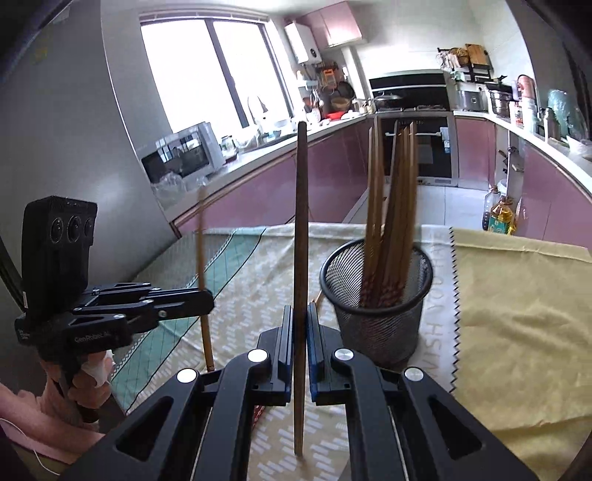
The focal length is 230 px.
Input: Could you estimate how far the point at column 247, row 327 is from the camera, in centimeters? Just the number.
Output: 28.9
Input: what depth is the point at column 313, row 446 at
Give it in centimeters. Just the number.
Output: 14.8
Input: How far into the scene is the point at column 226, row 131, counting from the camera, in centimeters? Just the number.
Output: 152.9
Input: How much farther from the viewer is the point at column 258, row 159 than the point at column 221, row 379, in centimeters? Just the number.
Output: 88.6
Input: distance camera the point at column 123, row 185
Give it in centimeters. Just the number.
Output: 45.2
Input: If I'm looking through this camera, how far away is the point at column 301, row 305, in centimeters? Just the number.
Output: 11.0
